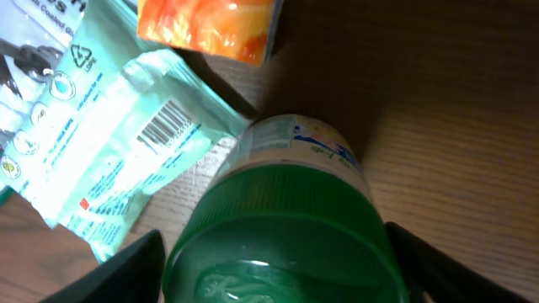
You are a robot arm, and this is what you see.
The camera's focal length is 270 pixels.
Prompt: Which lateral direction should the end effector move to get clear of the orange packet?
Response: Right.

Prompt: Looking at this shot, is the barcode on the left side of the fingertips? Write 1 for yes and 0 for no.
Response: 1

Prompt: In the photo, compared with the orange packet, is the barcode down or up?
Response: Down.

